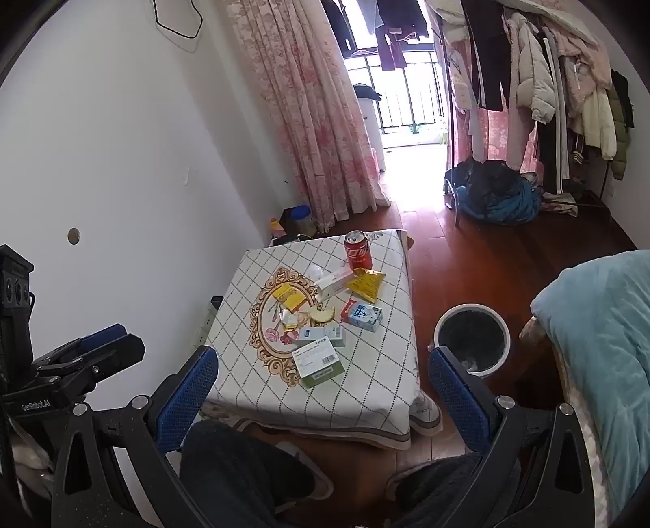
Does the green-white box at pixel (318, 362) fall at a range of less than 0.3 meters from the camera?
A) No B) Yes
A)
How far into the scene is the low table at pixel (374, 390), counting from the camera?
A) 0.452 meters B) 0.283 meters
A)
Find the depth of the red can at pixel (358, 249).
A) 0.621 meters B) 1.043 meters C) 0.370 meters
A)
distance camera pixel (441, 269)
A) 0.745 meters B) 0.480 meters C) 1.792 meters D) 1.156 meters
D)
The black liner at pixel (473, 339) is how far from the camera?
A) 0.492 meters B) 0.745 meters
B)
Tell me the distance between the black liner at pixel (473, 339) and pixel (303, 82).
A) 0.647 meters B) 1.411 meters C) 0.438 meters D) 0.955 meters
B)
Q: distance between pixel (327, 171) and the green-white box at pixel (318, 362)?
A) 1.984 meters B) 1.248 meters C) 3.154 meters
B)
